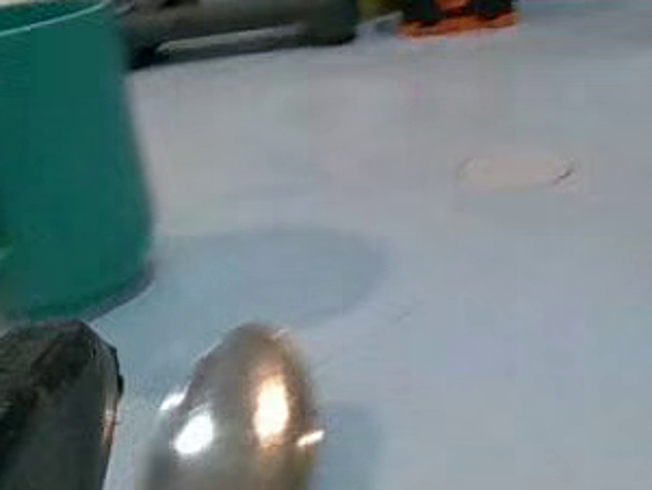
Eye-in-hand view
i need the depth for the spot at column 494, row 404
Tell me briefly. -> In camera coordinates, the spot at column 494, row 404 has a depth of 8.5 inches.
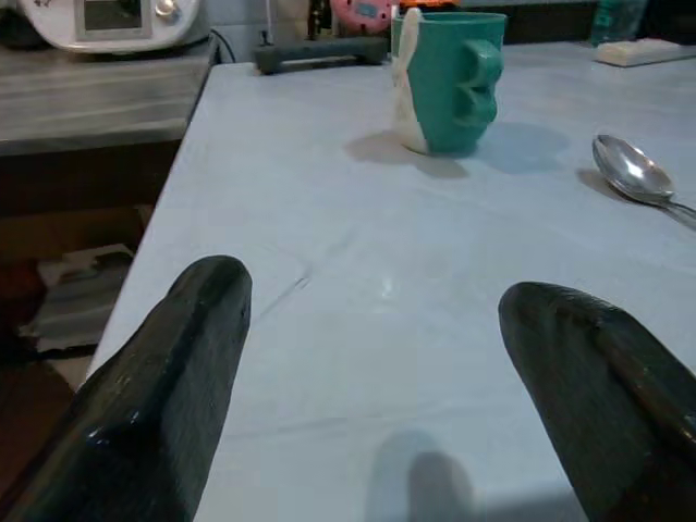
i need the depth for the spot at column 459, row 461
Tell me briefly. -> In camera coordinates, the spot at column 459, row 461 has a depth of 5.5 inches.
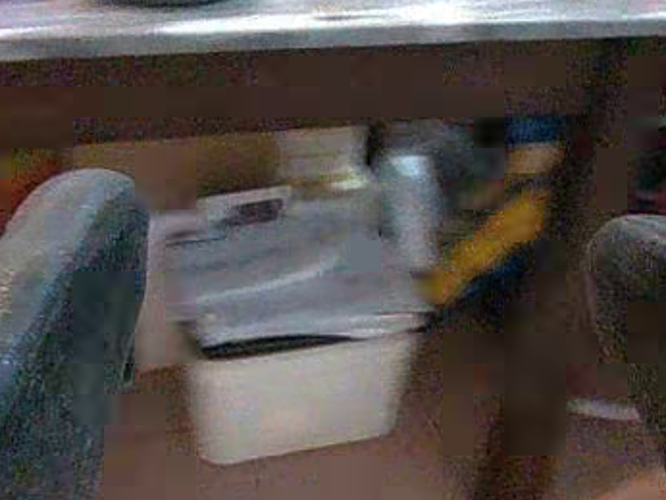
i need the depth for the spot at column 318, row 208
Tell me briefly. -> In camera coordinates, the spot at column 318, row 208 has a depth of 44.9 inches.
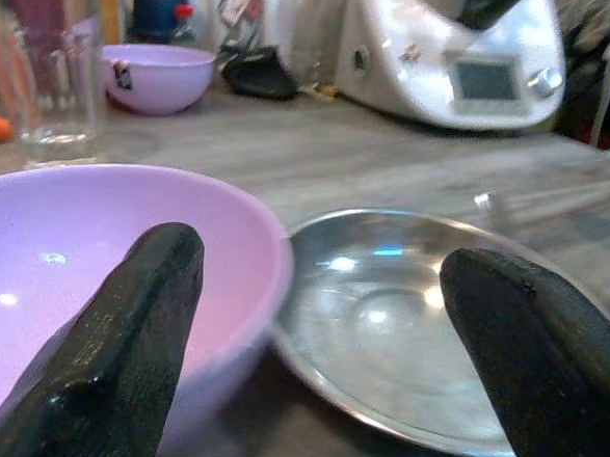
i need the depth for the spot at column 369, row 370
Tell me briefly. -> In camera coordinates, the spot at column 369, row 370 has a depth of 7.2 inches.
